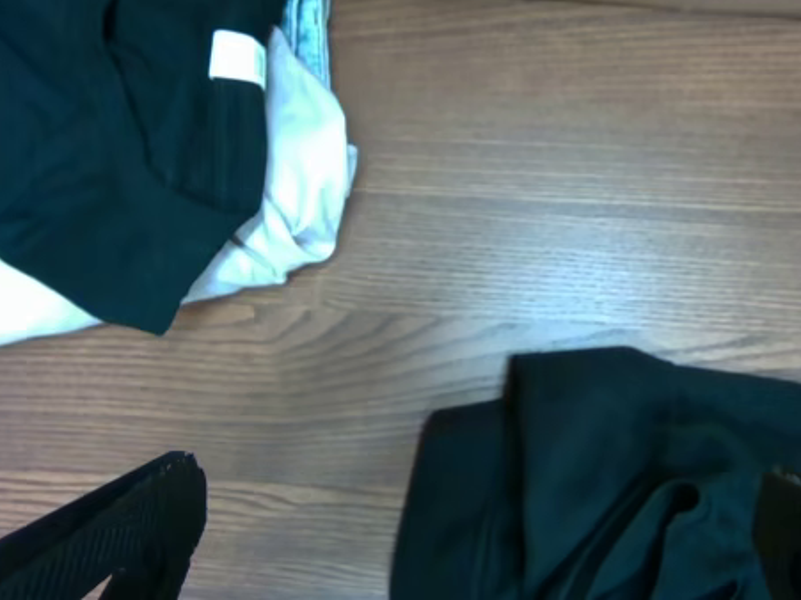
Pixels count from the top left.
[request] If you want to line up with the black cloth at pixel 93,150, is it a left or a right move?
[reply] left
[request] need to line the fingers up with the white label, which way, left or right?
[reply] left
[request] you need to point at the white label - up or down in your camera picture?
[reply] up
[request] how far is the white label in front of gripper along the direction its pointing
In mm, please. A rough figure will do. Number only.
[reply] 279
